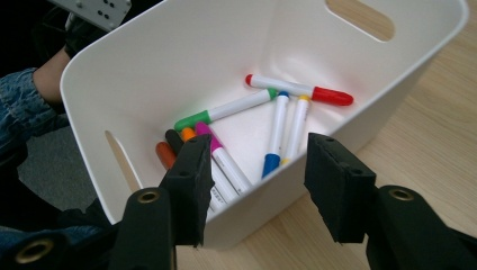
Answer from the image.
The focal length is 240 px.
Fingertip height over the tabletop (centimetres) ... 16
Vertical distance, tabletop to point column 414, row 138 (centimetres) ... 0
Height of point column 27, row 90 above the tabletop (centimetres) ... 6
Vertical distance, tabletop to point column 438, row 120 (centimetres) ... 0
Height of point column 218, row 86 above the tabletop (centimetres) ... 3
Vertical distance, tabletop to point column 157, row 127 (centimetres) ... 3
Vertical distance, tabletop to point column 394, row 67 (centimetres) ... 7
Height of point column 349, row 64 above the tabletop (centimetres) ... 5
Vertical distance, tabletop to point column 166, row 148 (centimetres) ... 2
